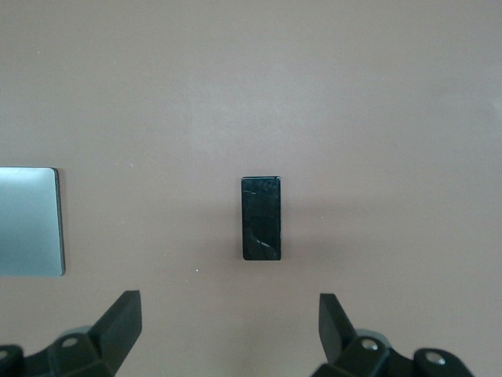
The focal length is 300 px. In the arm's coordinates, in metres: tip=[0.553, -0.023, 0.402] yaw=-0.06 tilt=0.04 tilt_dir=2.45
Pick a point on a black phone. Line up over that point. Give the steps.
Black phone: at (260, 192)
Spot straight below the gripper: (252, 202)
Offset right in the image ≈ 0.015 m
Offset up in the image ≈ 0.020 m
Image right, in the arm's axes = (cos(yaw), sin(yaw)) = (cos(-0.06), sin(-0.06)) = (0.998, -0.060)
Image up, in the arm's axes = (-sin(yaw), cos(yaw)) = (0.060, 0.998)
Move = offset right * image right + offset up * image up = 0.015 * (0.998, -0.060) + 0.020 * (0.060, 0.998) = (0.016, 0.019) m
Goal = tip + move = (0.553, -0.023) + (0.016, 0.019) = (0.569, -0.004) m
Length of the move = sqrt(0.016^2 + 0.019^2) = 0.025 m
Lined up to begin with (within 0.02 m)? 0.025 >= 0.02, so no
